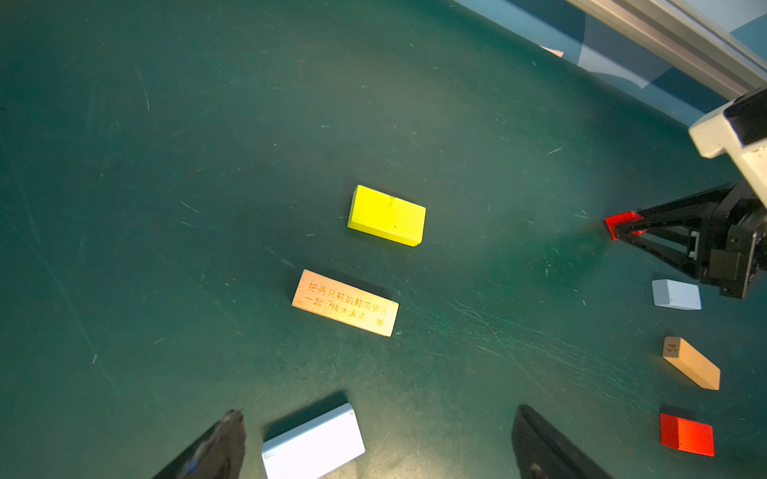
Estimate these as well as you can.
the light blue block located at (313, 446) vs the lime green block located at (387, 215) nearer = The light blue block
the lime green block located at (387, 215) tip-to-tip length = 2 inches
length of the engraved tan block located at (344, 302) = 3 inches
